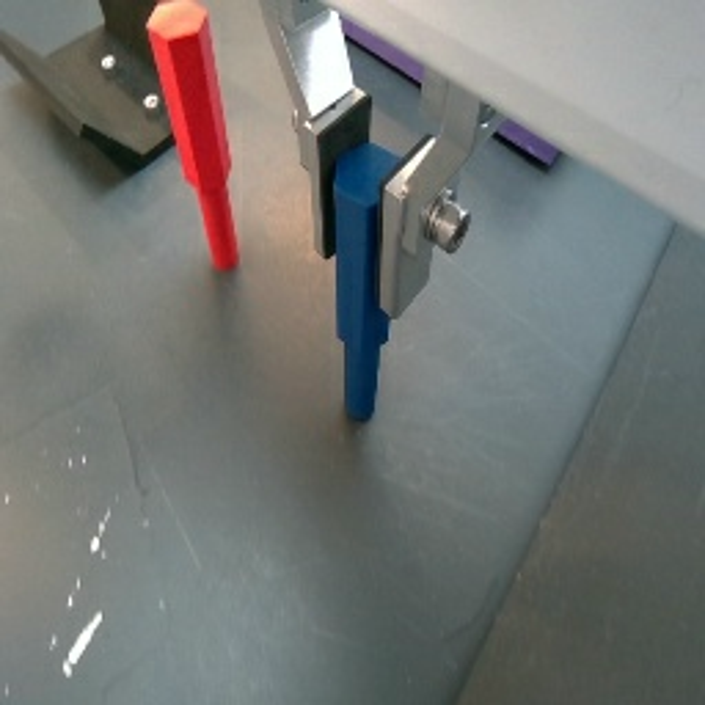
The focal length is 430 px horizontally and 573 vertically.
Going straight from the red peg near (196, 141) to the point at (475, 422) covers 15.9 cm.
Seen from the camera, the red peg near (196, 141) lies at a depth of 18.3 cm.
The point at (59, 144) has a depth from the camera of 28.0 cm.
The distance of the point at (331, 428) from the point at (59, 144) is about 23.6 cm.
